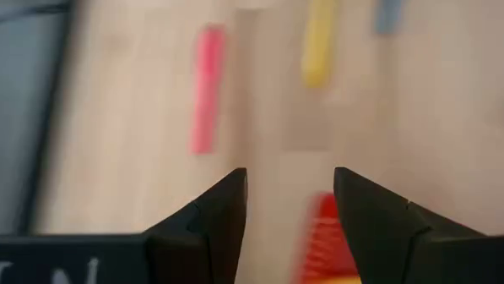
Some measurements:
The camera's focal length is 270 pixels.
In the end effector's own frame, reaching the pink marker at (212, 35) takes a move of 6.9 cm to the left, 5.4 cm up and 20.7 cm forward.
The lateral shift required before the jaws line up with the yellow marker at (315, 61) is 3.2 cm to the right.
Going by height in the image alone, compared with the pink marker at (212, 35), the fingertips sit lower.
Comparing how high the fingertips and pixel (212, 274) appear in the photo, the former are higher.
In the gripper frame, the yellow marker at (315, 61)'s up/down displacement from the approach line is 3.3 cm up.
